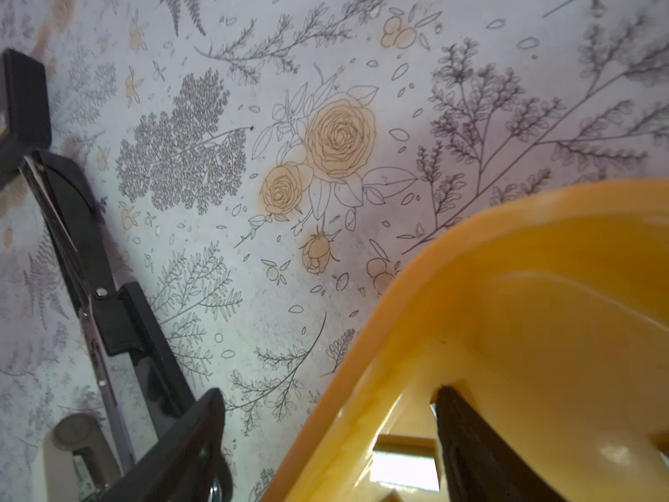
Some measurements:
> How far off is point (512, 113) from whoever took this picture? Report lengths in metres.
about 0.113m
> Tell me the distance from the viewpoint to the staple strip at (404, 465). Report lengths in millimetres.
about 119mm
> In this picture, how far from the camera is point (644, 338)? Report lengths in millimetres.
about 91mm
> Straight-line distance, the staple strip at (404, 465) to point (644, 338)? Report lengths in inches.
about 3.7in
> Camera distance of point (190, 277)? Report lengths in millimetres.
about 185mm
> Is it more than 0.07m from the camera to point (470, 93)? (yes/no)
yes
